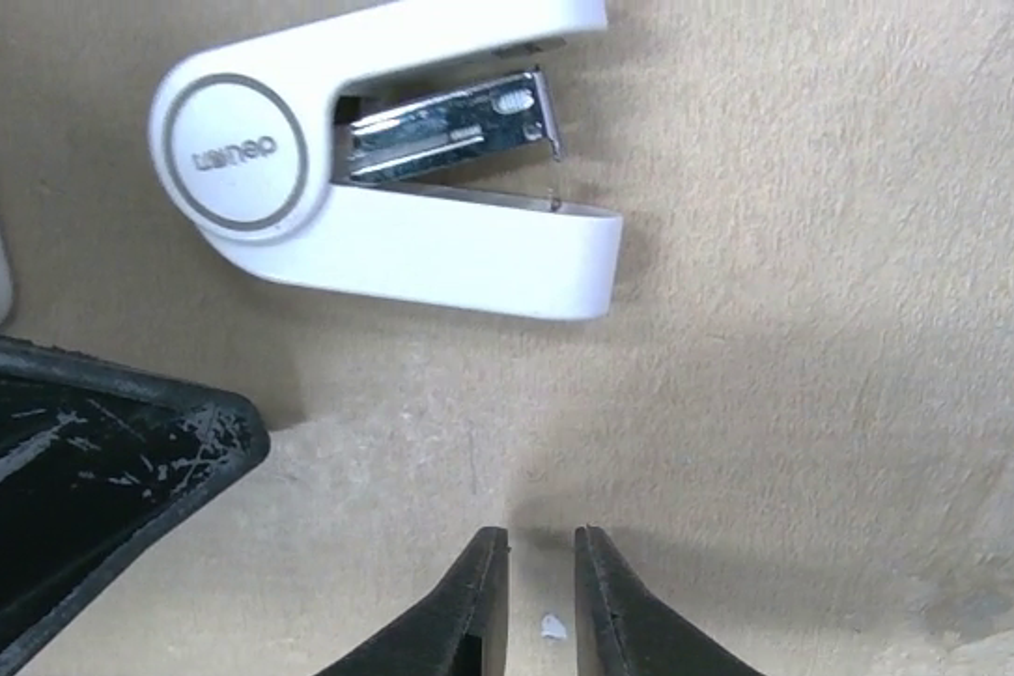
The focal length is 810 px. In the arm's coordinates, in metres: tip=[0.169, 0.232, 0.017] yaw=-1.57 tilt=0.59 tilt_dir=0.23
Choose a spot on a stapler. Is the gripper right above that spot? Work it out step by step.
Stapler: pixel (288, 176)
Going straight down, the gripper lands at: (548, 524)
Gap right in the image: about -0.033 m
Gap up in the image: about 0.064 m
Image right, in the arm's axes = (cos(yaw), sin(yaw)) = (cos(-1.57), sin(-1.57)) = (0.001, -1.000)
Image up, in the arm's axes = (-sin(yaw), cos(yaw)) = (1.000, 0.001)
Move = gap right * image right + gap up * image up = -0.033 * (0.001, -1.000) + 0.064 * (1.000, 0.001) = (0.064, 0.033) m
New position = tip + move = (0.169, 0.232) + (0.064, 0.033) = (0.233, 0.265) m
Distance to move = sqrt(0.064^2 + 0.033^2) = 0.072 m
Lined up (within 0.02 m)? 0.072 >= 0.02, so no
